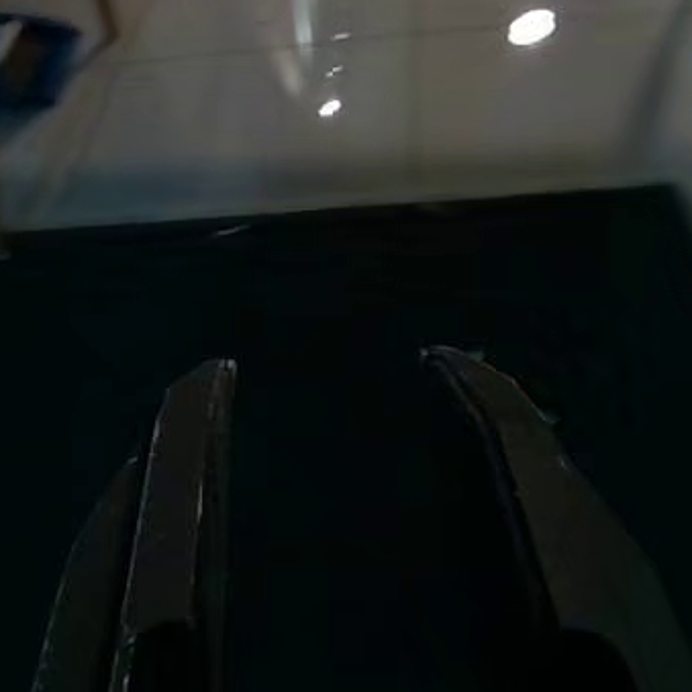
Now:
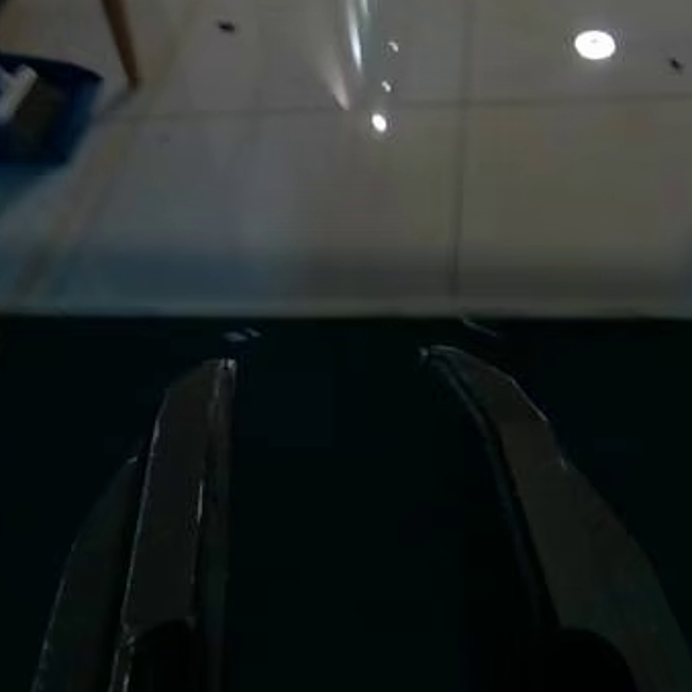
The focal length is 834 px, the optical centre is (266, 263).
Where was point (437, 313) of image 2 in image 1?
[401, 199]
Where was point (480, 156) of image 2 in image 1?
[430, 75]
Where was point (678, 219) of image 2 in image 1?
[602, 113]
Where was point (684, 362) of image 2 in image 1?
[611, 221]
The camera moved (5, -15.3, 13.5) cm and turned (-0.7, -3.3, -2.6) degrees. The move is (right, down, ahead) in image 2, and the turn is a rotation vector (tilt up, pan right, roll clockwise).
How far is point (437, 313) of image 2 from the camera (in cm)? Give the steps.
In image 1: (401, 199)
Lens distortion: small
Without the rotation = (401, 199) rotated by (0.7, 3.3, 2.6) degrees = (454, 195)
Shift in y = 195 - 313 = -118 px
Pixels from centre = 195 - 263 = -68 px
Depth = (focal length * move down - pixels from centre * move ahead) / shift = (834 * (-15.3) - (-68) * 13.5) / (-118) = (-12760.2 - (-918)) / (-118) = -11842.2 / (-118) = 100.4 cm
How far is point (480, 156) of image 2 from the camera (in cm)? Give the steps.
In image 1: (430, 75)
Lens distortion: small
Without the rotation = (430, 75) rotated by (0.7, 3.3, 2.6) degrees = (490, 71)
Shift in y = 71 - 156 = -85 px
Pixels from centre = 71 - 263 = -192 px
Depth = (focal length * move down - pixels from centre * move ahead) / shift = (834 * (-15.3) - (-192) * 13.5) / (-85) = (-12760.2 - (-2592)) / (-85) = -10168.2 / (-85) = 119.6 cm
